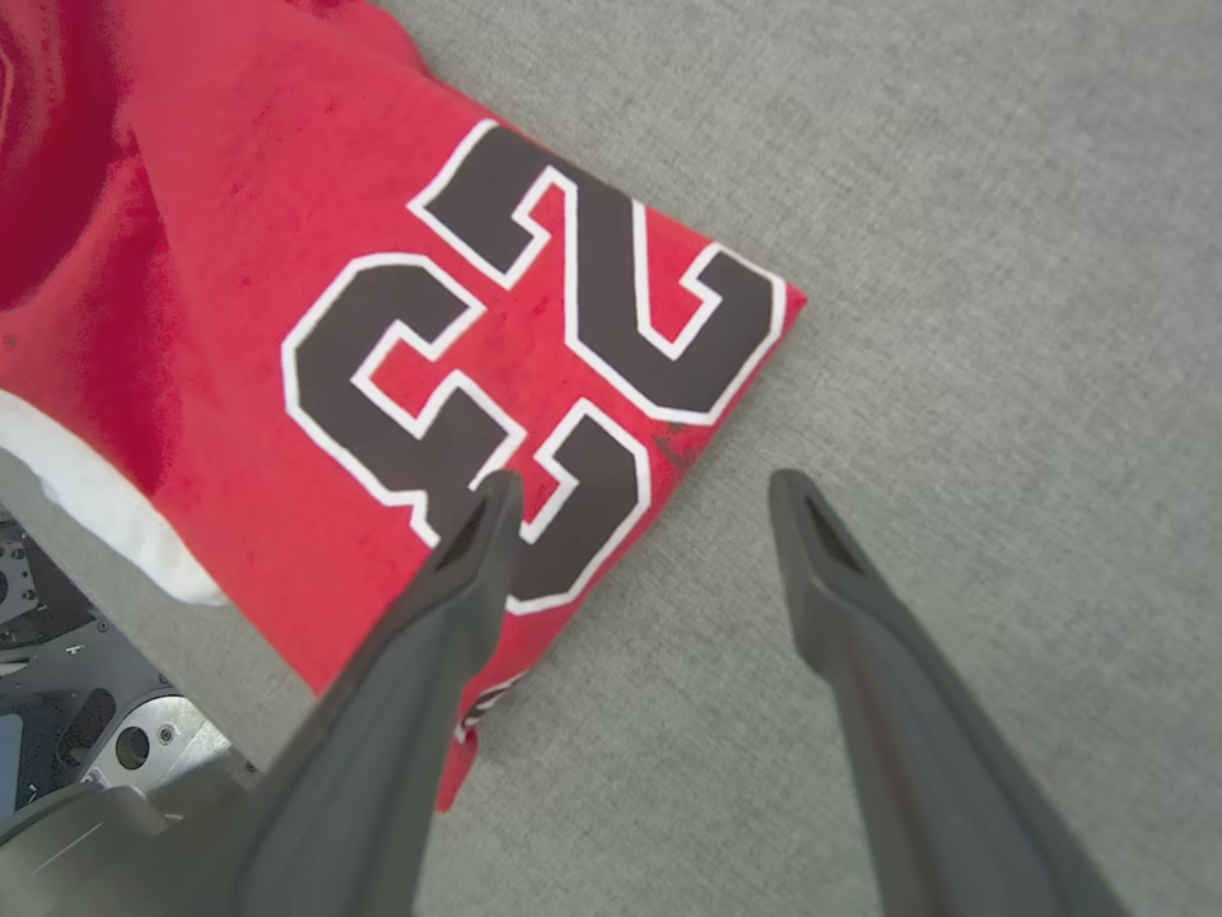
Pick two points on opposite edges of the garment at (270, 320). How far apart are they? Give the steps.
Real span ≈ 14.2 cm
Edges: (112, 544), (439, 82)
Apparent span = √((439 − 112)² + (544 − 82)²) = 566 px
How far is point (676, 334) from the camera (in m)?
0.131
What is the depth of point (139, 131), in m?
0.150
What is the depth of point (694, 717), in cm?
15.7
